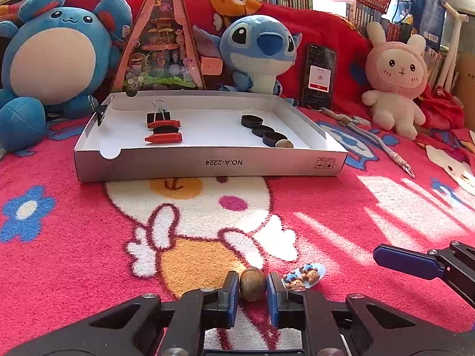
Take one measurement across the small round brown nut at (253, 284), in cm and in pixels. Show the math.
Physical size ≈ 2.1 cm
Edge pixels: (252, 267), (254, 301)
Size in the image = √((254 - 252)² + (301 - 267)²) = 34 px
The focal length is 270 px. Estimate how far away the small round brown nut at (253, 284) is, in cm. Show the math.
Distance = focal length × physical size / size in the image = 270 × 2.1 / 34 = 16.7 cm
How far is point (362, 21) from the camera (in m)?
0.527
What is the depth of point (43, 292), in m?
0.130
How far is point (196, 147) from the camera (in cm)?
23.7
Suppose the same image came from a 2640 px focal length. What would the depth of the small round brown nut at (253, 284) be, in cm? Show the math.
Distance = focal length × physical size / size in the image = 2640 × 2.1 / 34 = 163.1 cm
